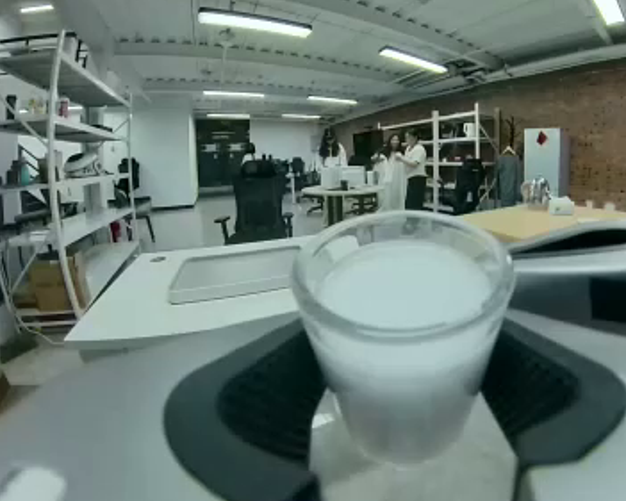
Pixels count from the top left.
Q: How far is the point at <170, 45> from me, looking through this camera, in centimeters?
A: Roughly 293.4 centimeters.
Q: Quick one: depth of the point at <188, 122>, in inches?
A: Depth: 204.1 inches.
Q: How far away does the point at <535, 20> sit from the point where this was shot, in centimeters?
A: I'd estimate 142.8 centimeters.
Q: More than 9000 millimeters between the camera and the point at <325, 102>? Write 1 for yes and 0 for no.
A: 0
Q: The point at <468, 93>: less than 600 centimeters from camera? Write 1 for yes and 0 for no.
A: 1
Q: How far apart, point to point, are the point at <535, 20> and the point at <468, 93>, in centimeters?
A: Looks like 188.8 centimeters.
